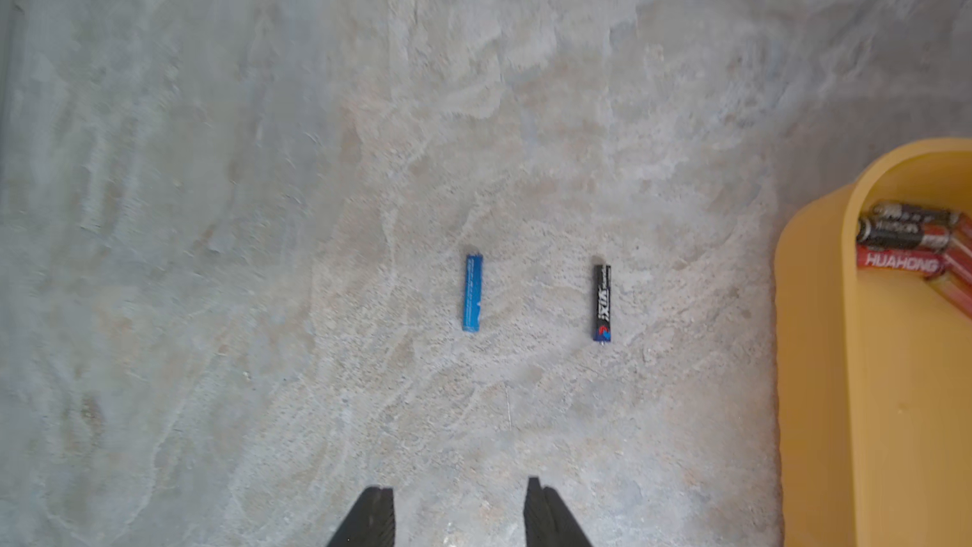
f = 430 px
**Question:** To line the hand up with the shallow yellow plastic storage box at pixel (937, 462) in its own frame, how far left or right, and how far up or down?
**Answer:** right: 259 millimeters, down: 113 millimeters

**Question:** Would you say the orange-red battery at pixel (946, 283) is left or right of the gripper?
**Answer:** right

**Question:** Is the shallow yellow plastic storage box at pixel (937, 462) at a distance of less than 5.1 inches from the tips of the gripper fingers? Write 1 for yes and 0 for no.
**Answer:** 0

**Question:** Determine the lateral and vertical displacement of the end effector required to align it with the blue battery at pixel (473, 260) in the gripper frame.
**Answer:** right: 4 millimeters, down: 26 millimeters

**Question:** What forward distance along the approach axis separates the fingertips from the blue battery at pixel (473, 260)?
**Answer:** about 156 millimeters

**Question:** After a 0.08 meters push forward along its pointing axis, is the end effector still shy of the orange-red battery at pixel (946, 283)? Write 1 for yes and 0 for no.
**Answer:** 1

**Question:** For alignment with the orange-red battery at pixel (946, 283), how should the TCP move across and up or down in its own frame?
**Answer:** right: 271 millimeters, down: 34 millimeters

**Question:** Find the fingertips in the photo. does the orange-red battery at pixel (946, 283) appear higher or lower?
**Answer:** higher

